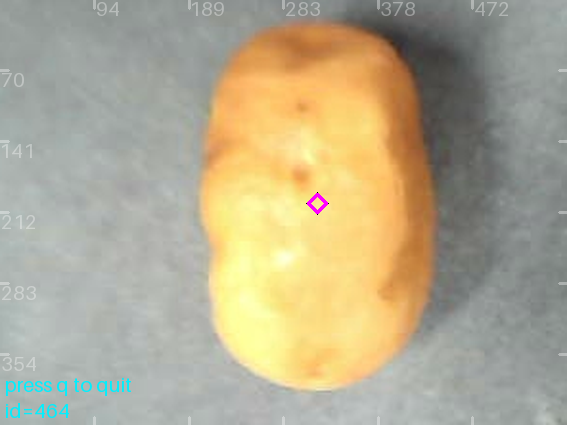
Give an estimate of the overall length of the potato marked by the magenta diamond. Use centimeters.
9.2
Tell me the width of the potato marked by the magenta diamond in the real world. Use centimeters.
5.9
